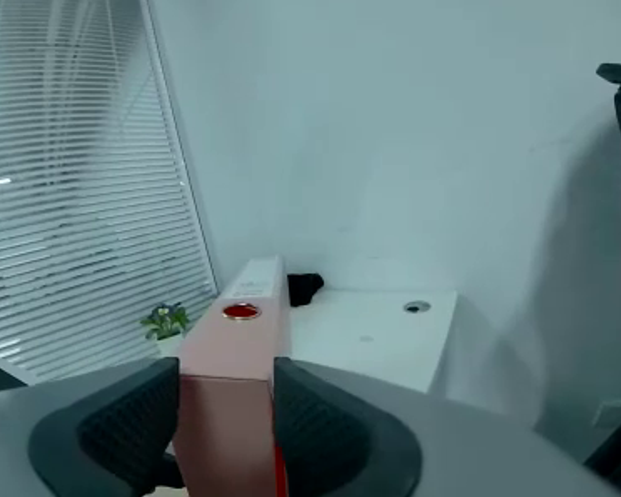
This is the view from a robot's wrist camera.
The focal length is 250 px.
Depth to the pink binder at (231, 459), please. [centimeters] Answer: 10.9
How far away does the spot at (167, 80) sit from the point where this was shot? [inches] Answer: 26.3
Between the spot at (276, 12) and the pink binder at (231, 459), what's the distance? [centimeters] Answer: 108.3
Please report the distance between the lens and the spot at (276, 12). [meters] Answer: 0.675
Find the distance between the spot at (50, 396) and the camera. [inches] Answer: 1.7
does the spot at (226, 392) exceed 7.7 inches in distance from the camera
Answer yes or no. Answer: No
